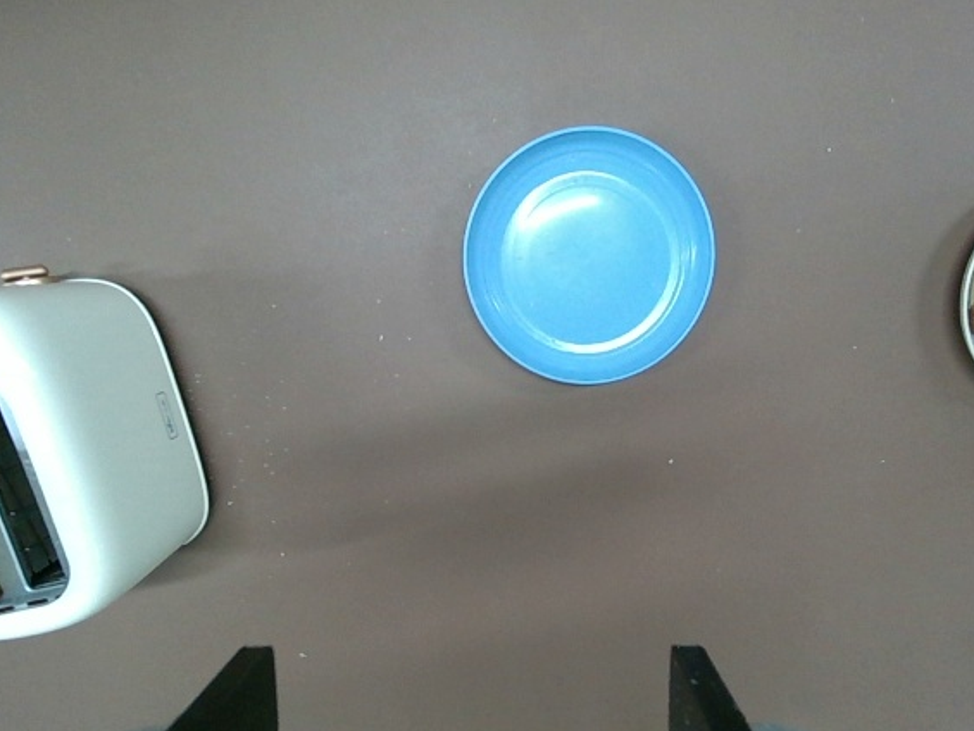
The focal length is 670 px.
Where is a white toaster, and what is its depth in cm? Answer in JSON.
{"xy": [81, 464], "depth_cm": 41.2}
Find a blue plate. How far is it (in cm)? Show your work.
Pixel: (590, 237)
Edge pixels: (589, 128), (589, 383)
Apparent size = 383 - 128 = 255 px
Real size ~ 19.7 cm
Distance = focal length * real size / apparent size = 670 * 19.7 / 255 = 51.8 cm
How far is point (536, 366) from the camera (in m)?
0.54
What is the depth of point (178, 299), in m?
0.54
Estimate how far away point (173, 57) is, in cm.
50.2
